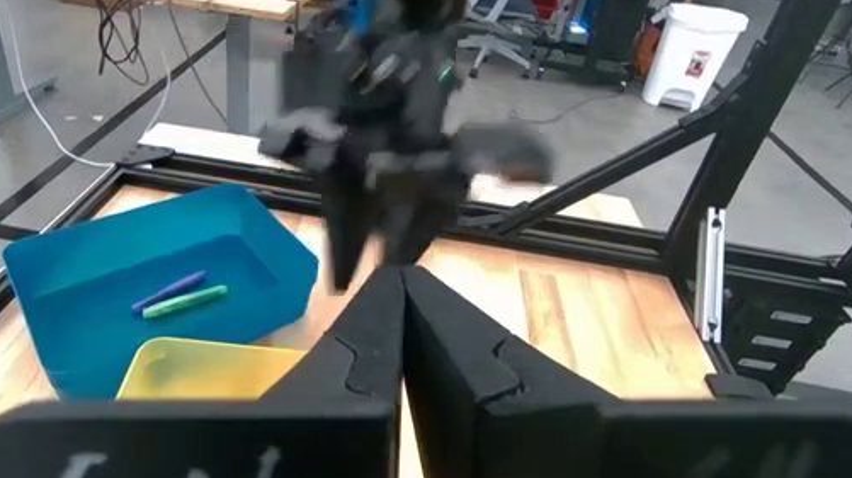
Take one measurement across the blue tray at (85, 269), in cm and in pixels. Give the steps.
True span ~ 26.9 cm
Opposite edges: (31, 331), (293, 237)
Span in the image = sqrt((293 - 31)**2 + (331 - 237)**2) = 278 px
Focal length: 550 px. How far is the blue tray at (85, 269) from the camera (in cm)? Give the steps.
Depth = focal length * true span / span in the image = 550 * 26.9 / 278 = 53.2 cm
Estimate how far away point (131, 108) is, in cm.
296.1
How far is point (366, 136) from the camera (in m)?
0.305
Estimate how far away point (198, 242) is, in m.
0.655
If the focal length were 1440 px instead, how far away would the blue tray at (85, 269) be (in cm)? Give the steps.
Depth = focal length * true span / span in the image = 1440 * 26.9 / 278 = 139.3 cm
